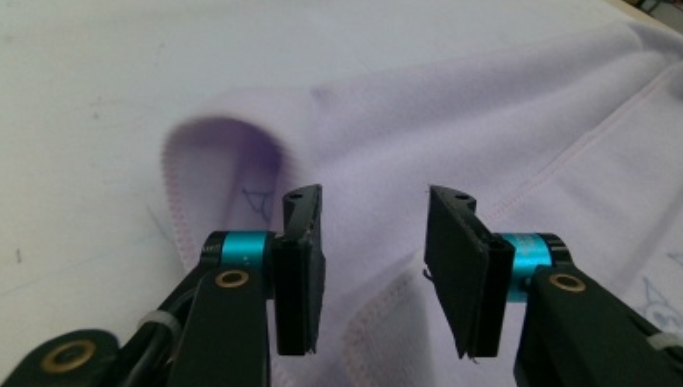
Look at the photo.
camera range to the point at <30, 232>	0.133 meters.
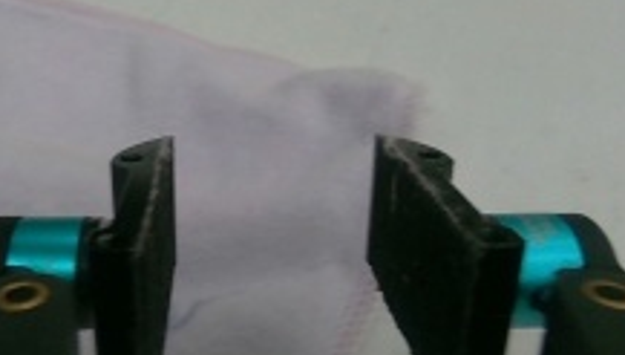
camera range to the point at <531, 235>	0.084 meters.
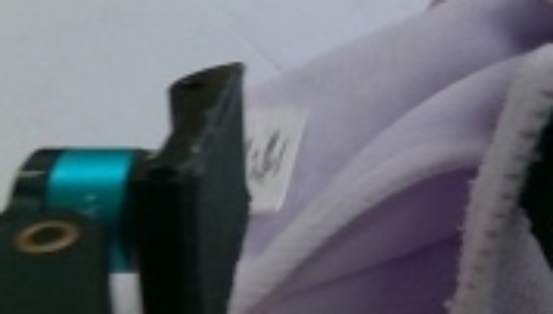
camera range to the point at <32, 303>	0.063 meters.
